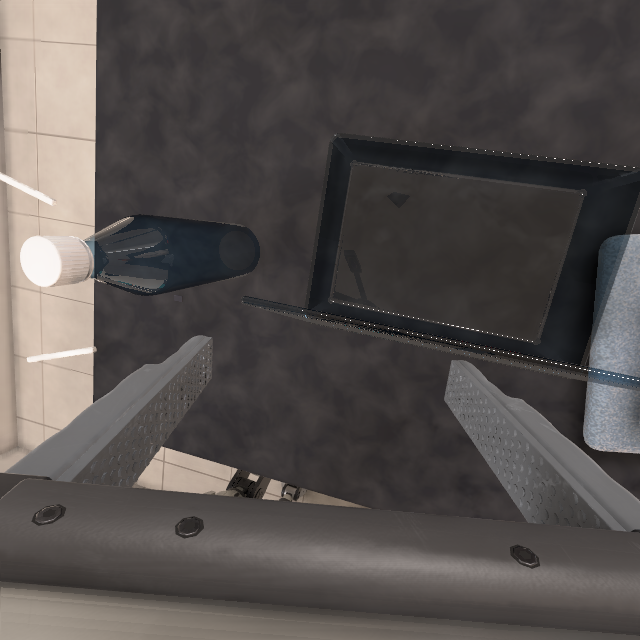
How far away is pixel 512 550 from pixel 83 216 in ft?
5.530

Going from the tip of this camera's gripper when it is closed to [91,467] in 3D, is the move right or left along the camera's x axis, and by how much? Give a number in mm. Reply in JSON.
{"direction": "left", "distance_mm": 64}

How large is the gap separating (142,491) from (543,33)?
515 millimetres

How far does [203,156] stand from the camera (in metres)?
0.487

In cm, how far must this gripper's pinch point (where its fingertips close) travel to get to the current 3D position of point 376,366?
29.3

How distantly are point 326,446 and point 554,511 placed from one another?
1.443 feet

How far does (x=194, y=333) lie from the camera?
1.779 feet

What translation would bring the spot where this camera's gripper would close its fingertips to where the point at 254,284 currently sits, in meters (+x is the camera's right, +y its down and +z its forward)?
(-0.093, -0.074, 0.300)

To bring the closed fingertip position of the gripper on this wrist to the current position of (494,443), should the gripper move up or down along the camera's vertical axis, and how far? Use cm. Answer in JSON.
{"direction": "down", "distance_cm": 2.2}

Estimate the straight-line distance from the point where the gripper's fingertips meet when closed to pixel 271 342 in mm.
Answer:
319

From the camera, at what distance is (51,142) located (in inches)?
54.41

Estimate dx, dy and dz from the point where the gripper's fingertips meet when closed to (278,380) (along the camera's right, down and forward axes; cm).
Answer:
(-6.4, 5.8, 32.0)

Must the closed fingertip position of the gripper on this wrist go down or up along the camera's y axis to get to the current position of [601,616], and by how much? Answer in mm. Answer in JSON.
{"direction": "down", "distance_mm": 18}

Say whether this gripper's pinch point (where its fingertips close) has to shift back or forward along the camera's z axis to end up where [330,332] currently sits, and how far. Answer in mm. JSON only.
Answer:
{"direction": "forward", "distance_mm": 289}

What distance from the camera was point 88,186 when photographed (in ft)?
4.539

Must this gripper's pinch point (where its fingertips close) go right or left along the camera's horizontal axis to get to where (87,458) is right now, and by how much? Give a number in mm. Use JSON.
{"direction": "left", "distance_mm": 65}

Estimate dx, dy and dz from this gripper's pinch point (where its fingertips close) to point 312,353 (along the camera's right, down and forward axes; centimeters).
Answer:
(-1.6, 1.8, 30.0)

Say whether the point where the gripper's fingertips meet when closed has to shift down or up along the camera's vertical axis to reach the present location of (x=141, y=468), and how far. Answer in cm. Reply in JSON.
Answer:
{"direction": "down", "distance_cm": 2.3}

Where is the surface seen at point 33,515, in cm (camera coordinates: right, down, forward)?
(-4.9, 3.3, 6.4)

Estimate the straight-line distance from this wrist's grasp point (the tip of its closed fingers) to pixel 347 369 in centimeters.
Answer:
29.8
